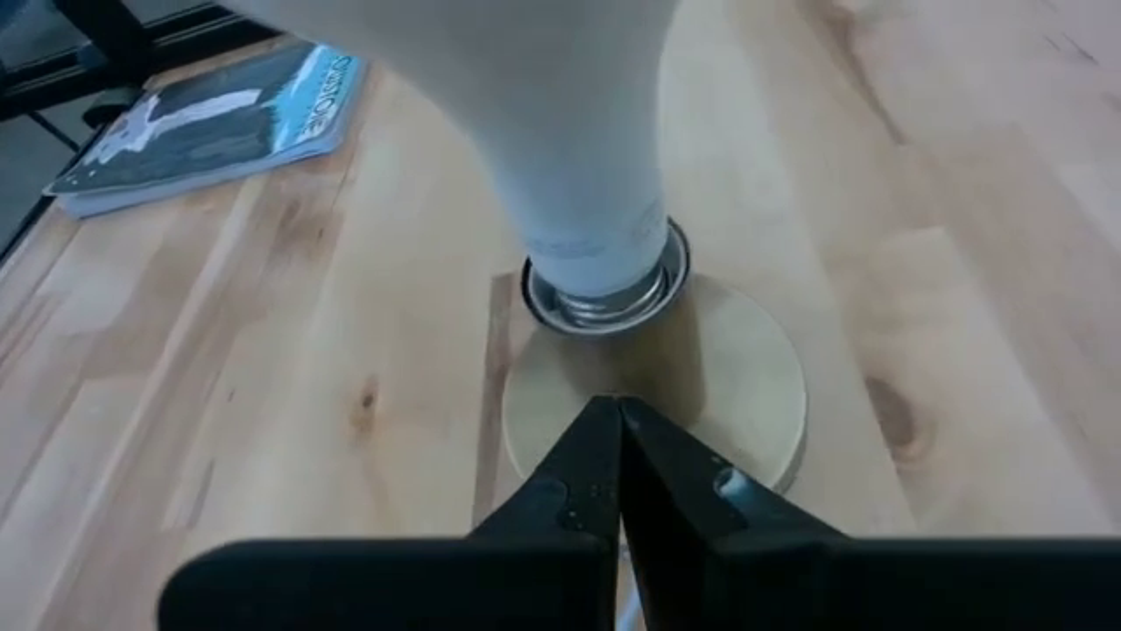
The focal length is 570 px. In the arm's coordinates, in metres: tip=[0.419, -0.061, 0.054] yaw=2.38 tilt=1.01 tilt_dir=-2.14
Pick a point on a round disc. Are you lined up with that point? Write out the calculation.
Round disc: at (748, 428)
Spot straight below the gripper: (673, 523)
Error right in the image ≈ 0.024 m
Error up in the image ≈ 0.016 m
Image right, in the arm's axes = (cos(yaw), sin(yaw)) = (cos(2.38), sin(2.38)) = (-0.724, 0.690)
Image up, in the arm's axes = (-sin(yaw), cos(yaw)) = (-0.690, -0.724)
Move = error right · image right + error up · image up = 0.024 · (-0.724, 0.690) + 0.016 · (-0.690, -0.724) = (-0.028, 0.005) m
New position = tip + move = (0.419, -0.061) + (-0.028, 0.005) = (0.391, -0.056) m
Distance to move = √((-0.028)² + 0.005²) = 0.028 m
Lined up (within 0.02 m)? 0.028 ≥ 0.02, so no
